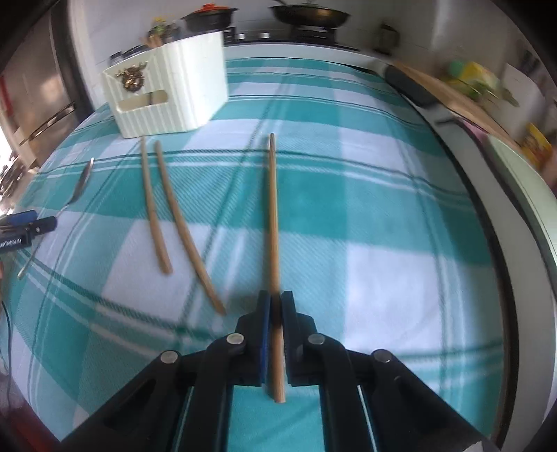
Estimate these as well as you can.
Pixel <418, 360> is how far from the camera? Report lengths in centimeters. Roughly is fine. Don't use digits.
Ten centimetres
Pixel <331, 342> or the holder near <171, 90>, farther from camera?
The holder near <171, 90>
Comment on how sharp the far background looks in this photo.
The far background is somewhat blurry, so the items there lack fine detail.
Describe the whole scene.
A table covered with a teal and white plaid cloth holds several thin wooden sticks, a utensil with a metallic look and a white container with a decoration on its side. The dark gripper reaches in from the bottom, with one stick between its fingers. Pans and other kitchen items are visible in the background.
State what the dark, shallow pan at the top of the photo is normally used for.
It is normally used for cooking food on a stove.
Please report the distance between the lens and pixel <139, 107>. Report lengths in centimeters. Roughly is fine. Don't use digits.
Twenty centimetres
